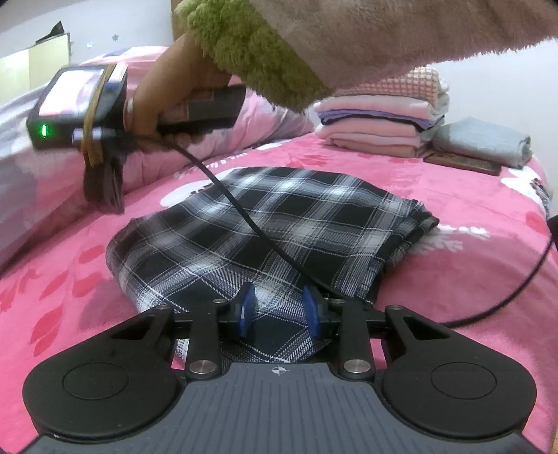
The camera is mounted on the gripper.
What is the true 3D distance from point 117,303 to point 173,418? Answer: 19.6 cm
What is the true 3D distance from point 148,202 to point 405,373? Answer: 48.3 cm
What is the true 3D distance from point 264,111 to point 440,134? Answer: 49.5 cm
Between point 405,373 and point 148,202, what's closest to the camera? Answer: point 405,373
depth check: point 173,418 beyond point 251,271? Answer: no
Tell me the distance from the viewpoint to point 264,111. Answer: 72.3 cm
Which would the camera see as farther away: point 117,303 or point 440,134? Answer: point 440,134
